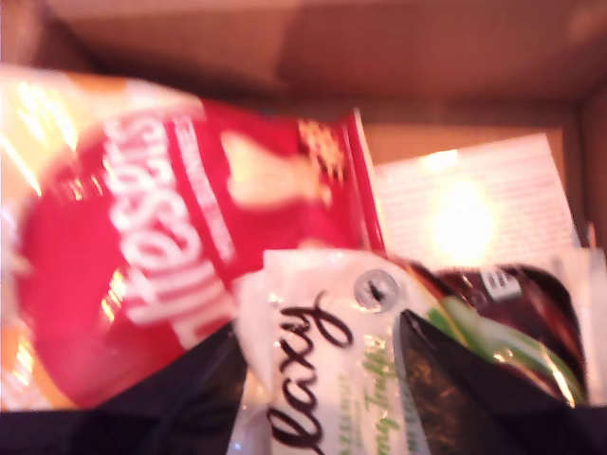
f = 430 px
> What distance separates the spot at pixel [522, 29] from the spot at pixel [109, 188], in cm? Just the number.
13.7
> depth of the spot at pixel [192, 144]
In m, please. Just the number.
0.129
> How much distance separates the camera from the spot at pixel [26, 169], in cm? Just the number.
11.4
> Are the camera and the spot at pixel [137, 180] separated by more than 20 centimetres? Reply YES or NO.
NO
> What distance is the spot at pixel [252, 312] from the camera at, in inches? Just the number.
4.5
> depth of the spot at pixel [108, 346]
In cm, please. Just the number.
10.8
